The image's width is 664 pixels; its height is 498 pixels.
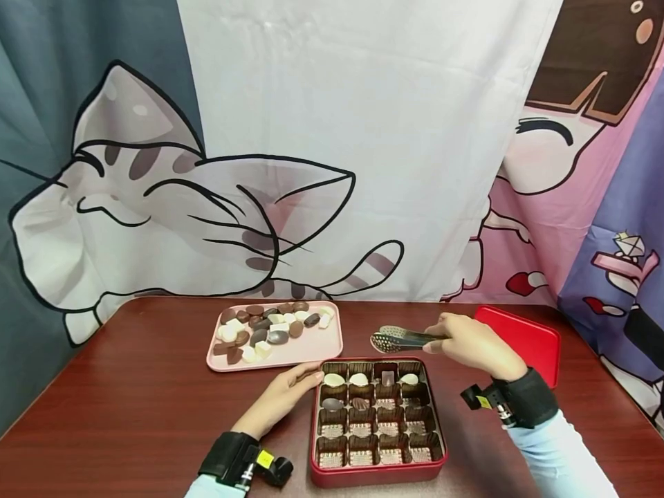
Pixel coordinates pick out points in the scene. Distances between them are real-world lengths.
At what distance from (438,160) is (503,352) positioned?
35.5 cm

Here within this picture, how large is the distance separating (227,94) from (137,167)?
0.20 metres

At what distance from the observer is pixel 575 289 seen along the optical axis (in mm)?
621

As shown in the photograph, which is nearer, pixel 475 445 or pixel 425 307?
pixel 475 445

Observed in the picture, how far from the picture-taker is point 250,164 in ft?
1.90

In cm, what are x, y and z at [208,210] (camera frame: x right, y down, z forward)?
(-22.0, -7.8, 64.6)

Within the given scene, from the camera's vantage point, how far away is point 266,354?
63.9 cm

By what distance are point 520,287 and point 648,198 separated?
33.5cm

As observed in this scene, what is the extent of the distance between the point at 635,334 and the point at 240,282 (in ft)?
2.55

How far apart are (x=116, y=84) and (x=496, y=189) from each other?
634 mm

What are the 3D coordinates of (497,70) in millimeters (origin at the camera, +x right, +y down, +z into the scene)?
(245, -295, 459)

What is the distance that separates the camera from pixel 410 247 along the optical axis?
656mm

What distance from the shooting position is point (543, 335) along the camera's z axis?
665 mm

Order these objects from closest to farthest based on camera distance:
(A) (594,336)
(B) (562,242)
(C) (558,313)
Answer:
(B) (562,242), (A) (594,336), (C) (558,313)

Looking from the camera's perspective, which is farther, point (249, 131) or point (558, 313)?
point (558, 313)

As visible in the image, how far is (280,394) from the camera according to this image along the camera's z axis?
500mm

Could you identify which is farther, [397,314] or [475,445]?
[397,314]

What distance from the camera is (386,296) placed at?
0.77 m

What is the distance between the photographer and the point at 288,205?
0.62 meters

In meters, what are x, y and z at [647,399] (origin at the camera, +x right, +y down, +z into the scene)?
(0.560, 0.299, 0.506)

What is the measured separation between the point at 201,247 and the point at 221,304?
0.15 meters

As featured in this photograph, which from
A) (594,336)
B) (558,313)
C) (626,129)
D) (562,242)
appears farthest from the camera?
(558,313)

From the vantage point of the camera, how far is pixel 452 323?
40.7cm
